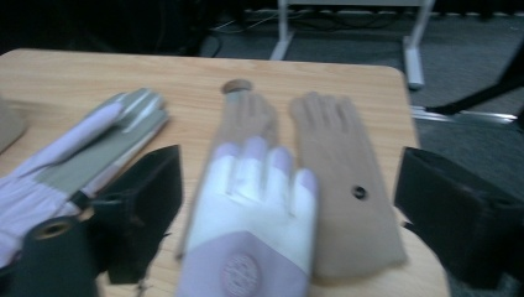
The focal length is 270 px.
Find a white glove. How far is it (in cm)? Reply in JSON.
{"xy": [247, 256], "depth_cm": 20.3}
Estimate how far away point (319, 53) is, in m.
1.634
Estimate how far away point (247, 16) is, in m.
2.045
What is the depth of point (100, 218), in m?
0.062
